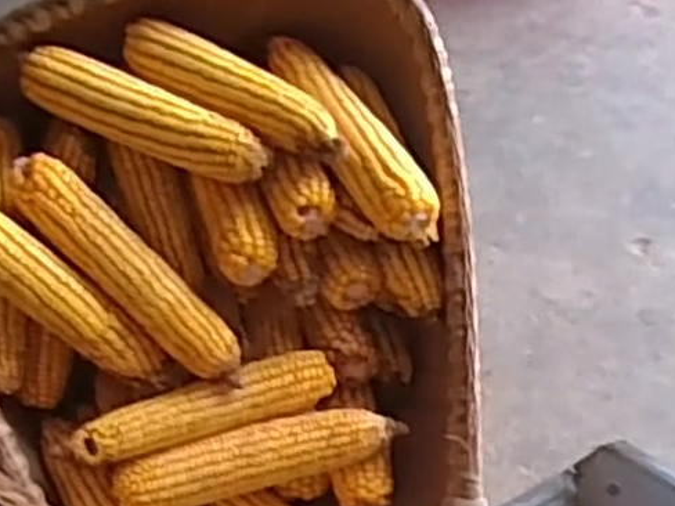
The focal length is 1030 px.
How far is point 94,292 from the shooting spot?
0.78 meters

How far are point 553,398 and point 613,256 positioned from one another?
0.19 m

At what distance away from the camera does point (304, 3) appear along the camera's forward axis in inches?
34.55

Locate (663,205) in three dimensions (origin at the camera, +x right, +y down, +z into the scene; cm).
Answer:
(32.6, -4.5, 108.0)

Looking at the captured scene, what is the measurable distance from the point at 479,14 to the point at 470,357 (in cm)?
58.5

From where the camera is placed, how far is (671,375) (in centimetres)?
92.9

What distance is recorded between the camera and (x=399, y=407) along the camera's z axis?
2.925ft

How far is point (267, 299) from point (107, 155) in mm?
178

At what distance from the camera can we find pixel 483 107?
1.14m

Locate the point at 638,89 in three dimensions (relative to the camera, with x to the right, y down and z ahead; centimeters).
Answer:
(33.1, -17.8, 120.1)

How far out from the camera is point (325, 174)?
809 millimetres

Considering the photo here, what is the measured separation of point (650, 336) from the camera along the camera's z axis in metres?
0.96

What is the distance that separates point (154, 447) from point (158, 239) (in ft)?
0.55

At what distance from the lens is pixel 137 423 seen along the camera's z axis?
2.580 feet

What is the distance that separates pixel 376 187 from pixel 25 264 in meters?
0.27

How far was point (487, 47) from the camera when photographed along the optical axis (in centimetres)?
121.8

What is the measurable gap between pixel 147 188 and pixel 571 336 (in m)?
0.42

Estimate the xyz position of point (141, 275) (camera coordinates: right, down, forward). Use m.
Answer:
(-0.151, 0.018, 0.787)
